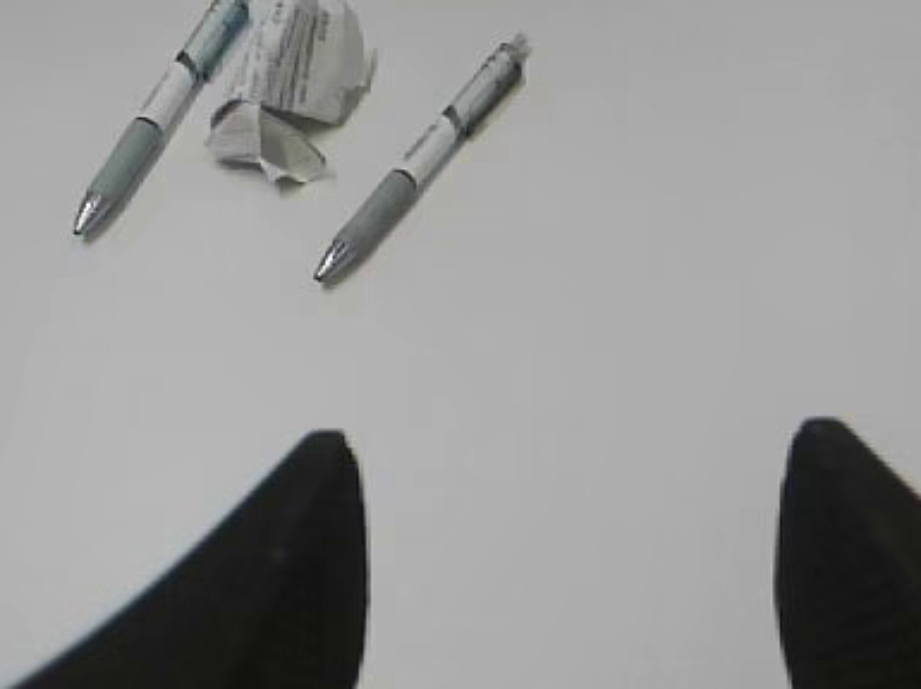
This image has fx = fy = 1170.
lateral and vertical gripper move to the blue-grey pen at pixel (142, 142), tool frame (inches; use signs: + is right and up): (-6, -3)
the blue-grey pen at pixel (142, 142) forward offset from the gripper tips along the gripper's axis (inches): 13
